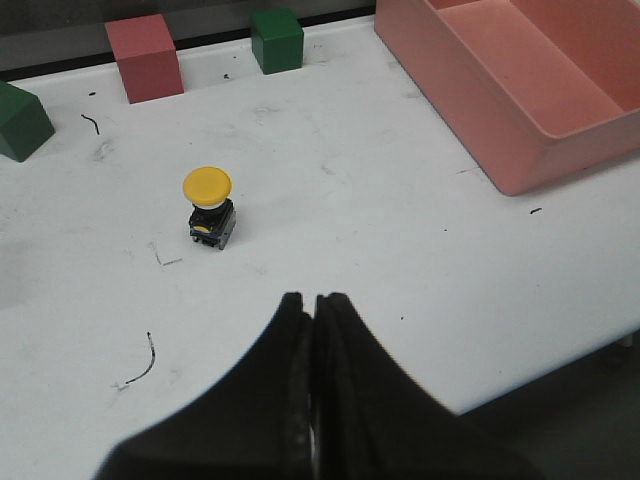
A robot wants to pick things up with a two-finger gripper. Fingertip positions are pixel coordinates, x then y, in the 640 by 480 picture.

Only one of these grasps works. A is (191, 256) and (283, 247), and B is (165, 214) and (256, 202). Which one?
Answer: B

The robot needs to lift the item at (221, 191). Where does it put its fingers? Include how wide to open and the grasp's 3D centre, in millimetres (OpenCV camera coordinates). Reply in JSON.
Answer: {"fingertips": [[175, 210], [245, 199]], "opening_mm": 59, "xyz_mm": [-93, -11, 418]}

